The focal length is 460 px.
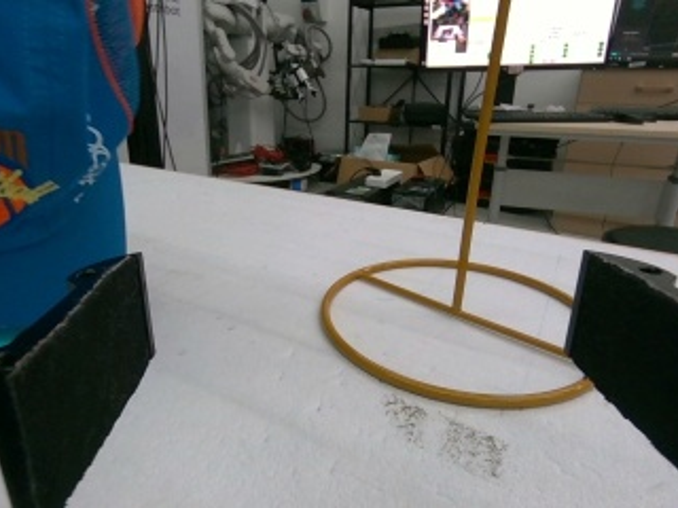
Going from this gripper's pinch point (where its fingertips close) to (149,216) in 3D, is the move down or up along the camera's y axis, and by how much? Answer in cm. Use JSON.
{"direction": "up", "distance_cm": 4.3}

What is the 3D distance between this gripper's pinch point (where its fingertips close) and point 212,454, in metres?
0.105

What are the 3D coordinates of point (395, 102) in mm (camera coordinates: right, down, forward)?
(398, -1090, 3341)

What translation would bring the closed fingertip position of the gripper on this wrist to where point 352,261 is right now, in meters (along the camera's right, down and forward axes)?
(0.008, -0.001, 0.240)

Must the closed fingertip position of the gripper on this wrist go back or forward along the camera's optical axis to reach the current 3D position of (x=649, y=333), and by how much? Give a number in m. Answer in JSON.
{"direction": "back", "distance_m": 0.037}

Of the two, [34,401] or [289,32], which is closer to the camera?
[34,401]

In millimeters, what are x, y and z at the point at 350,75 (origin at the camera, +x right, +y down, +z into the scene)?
(73, -1204, 3102)

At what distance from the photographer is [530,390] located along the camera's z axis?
0.714 ft

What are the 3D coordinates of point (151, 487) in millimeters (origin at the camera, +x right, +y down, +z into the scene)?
(-66, 82, 157)

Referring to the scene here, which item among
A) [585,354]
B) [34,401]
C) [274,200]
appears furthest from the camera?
[274,200]

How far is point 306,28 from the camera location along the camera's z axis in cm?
331.1

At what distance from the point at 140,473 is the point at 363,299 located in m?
0.167

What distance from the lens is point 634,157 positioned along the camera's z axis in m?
2.182

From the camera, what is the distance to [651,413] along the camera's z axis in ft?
0.247

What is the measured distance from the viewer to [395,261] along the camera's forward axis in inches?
13.49

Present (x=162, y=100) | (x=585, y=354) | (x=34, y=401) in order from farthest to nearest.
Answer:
1. (x=162, y=100)
2. (x=585, y=354)
3. (x=34, y=401)

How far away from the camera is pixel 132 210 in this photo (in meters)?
0.465

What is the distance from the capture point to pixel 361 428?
189 mm

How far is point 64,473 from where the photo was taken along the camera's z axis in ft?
0.197

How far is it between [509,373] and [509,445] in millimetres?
50

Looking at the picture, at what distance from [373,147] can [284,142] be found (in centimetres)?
87.3

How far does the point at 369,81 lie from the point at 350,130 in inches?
14.54

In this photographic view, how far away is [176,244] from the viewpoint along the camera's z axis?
0.377 metres

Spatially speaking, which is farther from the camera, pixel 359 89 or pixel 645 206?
pixel 359 89

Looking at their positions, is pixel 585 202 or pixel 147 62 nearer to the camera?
pixel 147 62

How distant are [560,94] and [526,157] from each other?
1.739 ft

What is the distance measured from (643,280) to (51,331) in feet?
0.294
